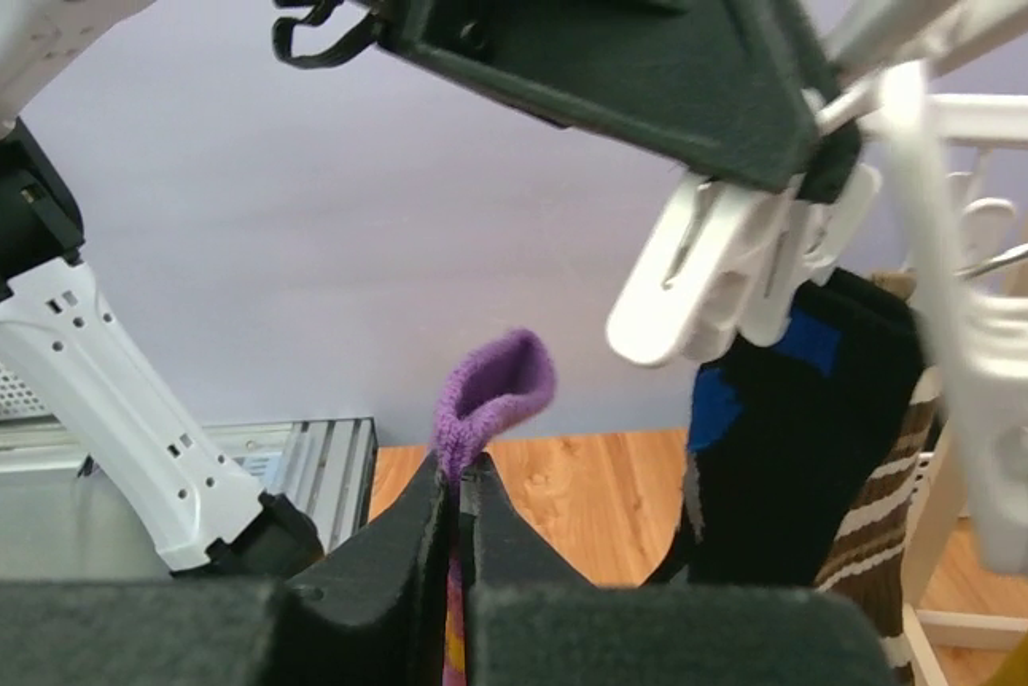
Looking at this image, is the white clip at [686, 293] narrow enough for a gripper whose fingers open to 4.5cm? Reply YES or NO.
YES.

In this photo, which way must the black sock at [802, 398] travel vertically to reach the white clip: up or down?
Up.

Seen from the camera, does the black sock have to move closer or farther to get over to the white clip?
Closer.

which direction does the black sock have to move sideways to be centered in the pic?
Left.

